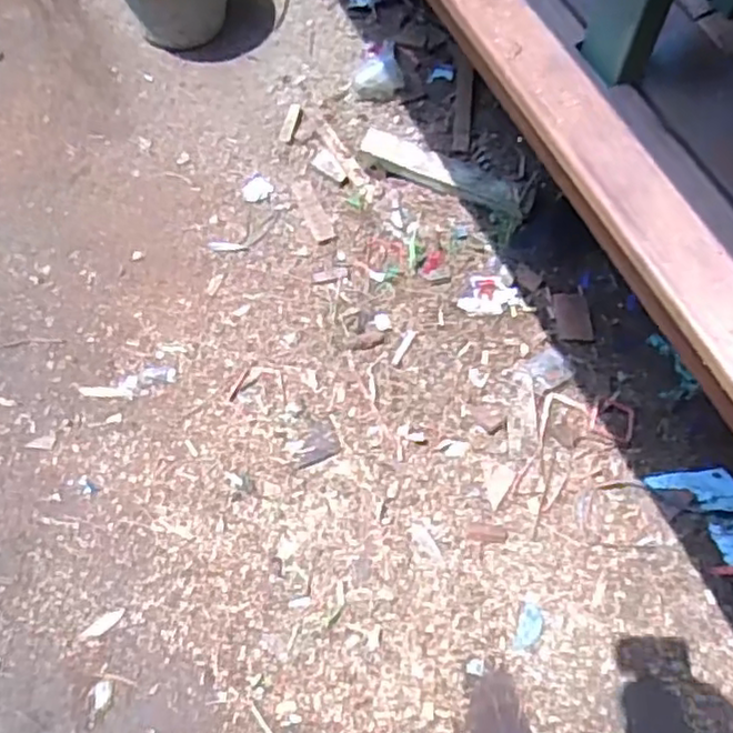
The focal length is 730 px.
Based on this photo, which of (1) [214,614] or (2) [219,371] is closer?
(1) [214,614]

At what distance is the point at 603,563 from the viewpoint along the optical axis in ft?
3.47

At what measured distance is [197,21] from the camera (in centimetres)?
141.6

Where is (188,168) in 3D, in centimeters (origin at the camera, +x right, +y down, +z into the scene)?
(-33.1, -36.8, 134.8)

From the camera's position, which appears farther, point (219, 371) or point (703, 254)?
point (219, 371)

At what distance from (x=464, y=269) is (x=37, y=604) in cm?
85.8

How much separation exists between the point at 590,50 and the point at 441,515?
0.69 metres

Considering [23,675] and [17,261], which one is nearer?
[23,675]

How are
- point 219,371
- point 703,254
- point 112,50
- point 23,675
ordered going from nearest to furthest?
1. point 703,254
2. point 23,675
3. point 219,371
4. point 112,50

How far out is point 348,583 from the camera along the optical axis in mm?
1076

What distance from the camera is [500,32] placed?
0.64m

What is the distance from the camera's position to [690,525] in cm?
108.4

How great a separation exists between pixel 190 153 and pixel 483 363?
674mm

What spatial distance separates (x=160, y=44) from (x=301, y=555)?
1028 millimetres

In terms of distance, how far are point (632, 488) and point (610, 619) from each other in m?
0.20

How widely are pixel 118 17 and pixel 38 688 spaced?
4.025 ft

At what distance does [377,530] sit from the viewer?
1.08 meters

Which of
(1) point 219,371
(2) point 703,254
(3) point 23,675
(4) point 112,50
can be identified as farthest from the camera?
(4) point 112,50

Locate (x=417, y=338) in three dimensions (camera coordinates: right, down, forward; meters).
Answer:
(0.084, -0.047, 1.200)

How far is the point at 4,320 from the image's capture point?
123.3 cm

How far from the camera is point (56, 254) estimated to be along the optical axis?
1.28 m

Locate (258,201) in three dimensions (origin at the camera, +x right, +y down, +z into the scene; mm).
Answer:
(-197, -300, 1322)

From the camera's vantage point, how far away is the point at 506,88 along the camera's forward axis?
631 millimetres
